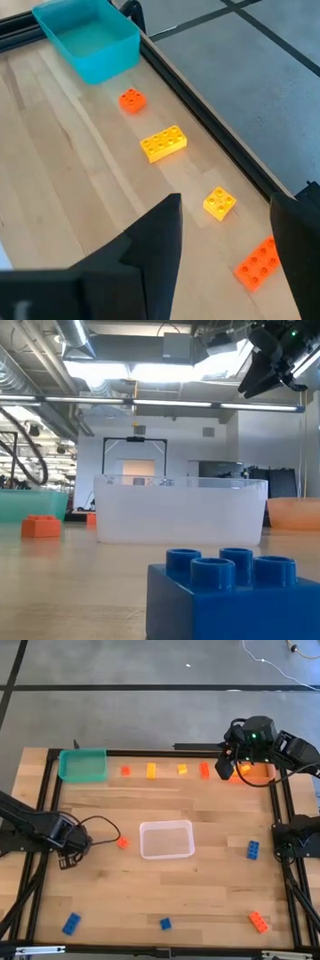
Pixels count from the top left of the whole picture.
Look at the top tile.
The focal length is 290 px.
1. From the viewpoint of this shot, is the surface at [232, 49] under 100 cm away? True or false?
false
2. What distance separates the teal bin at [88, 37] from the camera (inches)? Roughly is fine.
~24 in
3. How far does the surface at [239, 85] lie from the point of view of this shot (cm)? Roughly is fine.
~159 cm
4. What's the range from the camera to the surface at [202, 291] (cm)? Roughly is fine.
~35 cm
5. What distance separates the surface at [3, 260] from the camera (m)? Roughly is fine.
~0.37 m
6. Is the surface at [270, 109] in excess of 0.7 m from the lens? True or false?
true
